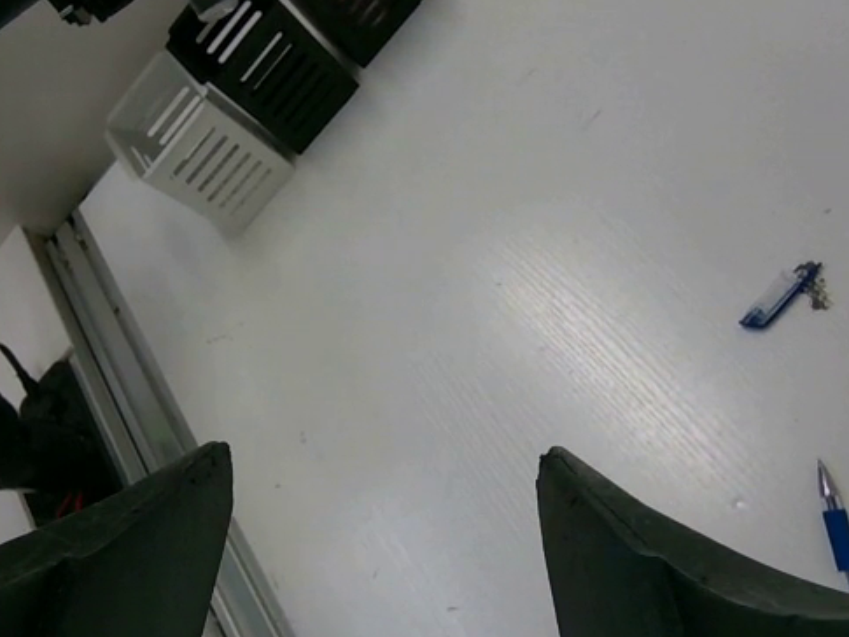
teleop here, will the white slotted box @ (x=181, y=158) fit between the pads at 0.04 m open? (Y/N)
N

Tell me the distance between the white slotted box @ (x=181, y=158) and the blue pen @ (x=842, y=543). Use m. Tell me briefly.
The distance is about 0.473 m.

If I'm looking through this camera, how far away is the white slotted box @ (x=181, y=158) (m)? Tell me briefly.
It's roughly 0.495 m from the lens.

